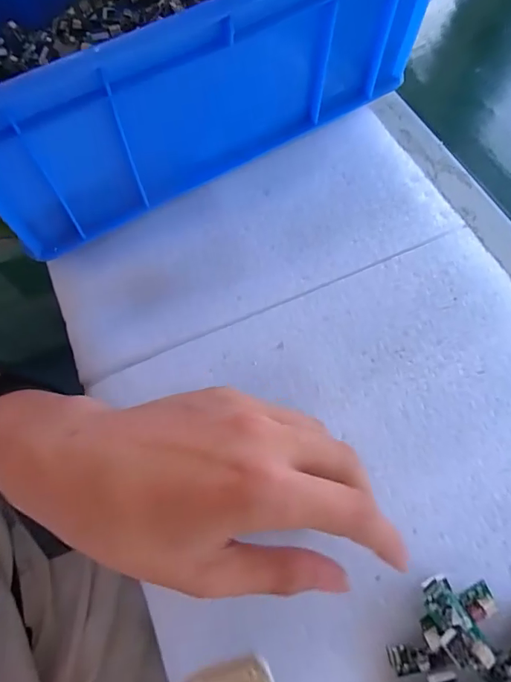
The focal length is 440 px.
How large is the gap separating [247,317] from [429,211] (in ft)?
0.493

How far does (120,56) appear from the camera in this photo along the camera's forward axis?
0.209m

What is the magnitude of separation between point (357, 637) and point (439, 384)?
139 mm

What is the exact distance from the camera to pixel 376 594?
0.232 meters

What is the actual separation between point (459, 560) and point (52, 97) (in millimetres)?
311

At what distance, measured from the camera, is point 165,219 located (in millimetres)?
315

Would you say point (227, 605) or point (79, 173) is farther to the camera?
point (79, 173)

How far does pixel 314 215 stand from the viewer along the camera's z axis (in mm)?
312

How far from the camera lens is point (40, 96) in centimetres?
20.4

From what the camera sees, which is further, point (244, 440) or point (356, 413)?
point (356, 413)

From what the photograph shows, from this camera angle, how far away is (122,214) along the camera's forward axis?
0.303m

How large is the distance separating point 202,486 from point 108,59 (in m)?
0.203

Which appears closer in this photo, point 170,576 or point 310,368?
point 170,576

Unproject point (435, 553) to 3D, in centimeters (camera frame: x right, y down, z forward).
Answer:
(9.0, 10.6, 23.8)

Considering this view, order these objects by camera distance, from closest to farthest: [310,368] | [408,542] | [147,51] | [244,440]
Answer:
[244,440], [147,51], [408,542], [310,368]

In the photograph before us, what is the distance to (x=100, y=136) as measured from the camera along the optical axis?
0.242 m

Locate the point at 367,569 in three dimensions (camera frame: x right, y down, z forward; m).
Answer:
(0.056, 0.114, 0.236)

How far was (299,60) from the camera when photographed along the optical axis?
0.280 metres

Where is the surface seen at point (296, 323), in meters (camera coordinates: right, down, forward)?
(0.025, -0.013, 0.283)

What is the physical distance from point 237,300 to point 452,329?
0.134 metres

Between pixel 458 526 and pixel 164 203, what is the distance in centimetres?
27.1

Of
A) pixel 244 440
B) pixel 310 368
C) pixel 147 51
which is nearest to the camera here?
pixel 244 440

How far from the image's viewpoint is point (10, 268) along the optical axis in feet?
2.488
